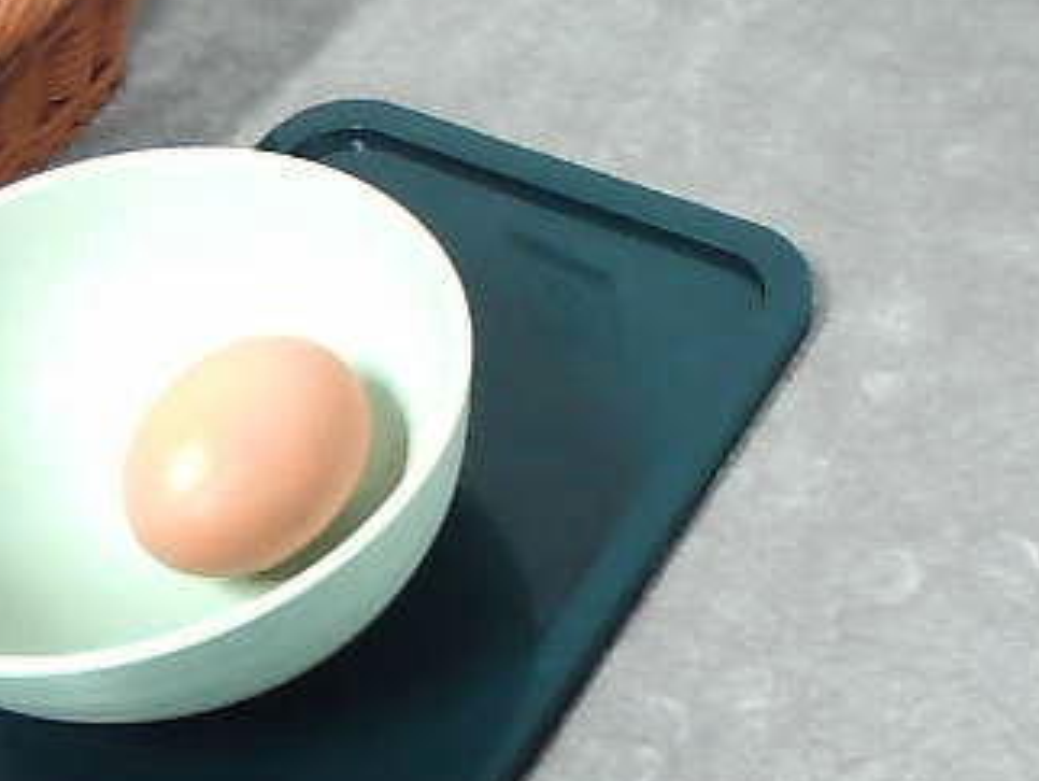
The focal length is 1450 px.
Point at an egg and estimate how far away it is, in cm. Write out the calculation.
Position in the image: (250, 450)
Edge pixels: (150, 554), (342, 362)
Size in the image = sqrt((342 - 150)^2 + (554 - 362)^2) = 272 px
Physical size: about 5.3 cm
Depth = focal length * physical size / size in the image = 1450 * 5.3 / 272 = 28.3 cm
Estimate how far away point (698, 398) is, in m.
0.349
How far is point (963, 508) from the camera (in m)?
0.334
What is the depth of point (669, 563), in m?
0.328
